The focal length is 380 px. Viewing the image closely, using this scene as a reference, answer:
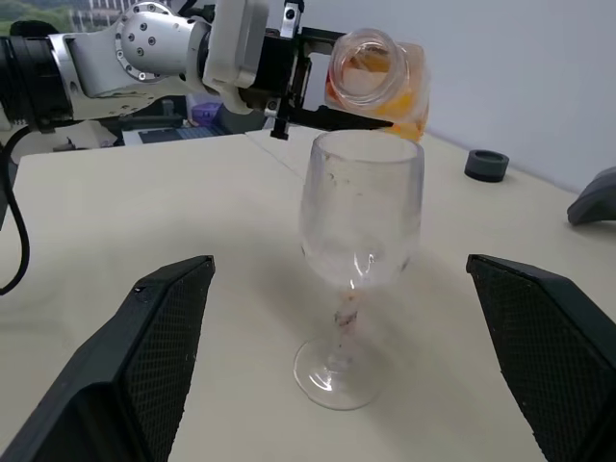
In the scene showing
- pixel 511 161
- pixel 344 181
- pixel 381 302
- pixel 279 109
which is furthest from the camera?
pixel 511 161

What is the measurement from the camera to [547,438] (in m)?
0.07

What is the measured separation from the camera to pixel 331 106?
0.845 feet

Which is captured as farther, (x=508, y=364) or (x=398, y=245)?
(x=398, y=245)

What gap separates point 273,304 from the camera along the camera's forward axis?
34.1 centimetres

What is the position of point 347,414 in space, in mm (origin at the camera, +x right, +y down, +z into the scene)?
(29, 123, 254)

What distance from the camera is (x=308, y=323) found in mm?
324

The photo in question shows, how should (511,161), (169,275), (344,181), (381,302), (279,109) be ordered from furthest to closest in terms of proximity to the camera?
(511,161) > (381,302) > (279,109) > (344,181) > (169,275)

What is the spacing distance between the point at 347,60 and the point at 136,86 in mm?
166

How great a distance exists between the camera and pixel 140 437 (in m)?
0.06

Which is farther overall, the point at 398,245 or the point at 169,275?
the point at 398,245

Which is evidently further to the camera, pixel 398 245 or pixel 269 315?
pixel 269 315

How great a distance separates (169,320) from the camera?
0.07 m

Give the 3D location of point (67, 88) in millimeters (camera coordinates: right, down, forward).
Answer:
(-178, -108, 281)

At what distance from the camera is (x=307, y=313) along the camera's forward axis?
0.33 metres

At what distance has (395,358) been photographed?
297 mm

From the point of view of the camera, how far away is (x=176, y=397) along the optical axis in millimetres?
75

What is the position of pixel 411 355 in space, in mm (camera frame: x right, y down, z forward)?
(85, 98, 299)

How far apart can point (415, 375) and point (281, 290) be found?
0.14 m

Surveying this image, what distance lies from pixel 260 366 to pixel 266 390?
0.02 metres

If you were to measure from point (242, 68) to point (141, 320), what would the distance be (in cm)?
18.3

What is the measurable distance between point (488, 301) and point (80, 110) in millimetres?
320

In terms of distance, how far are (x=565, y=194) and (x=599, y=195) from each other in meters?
0.14
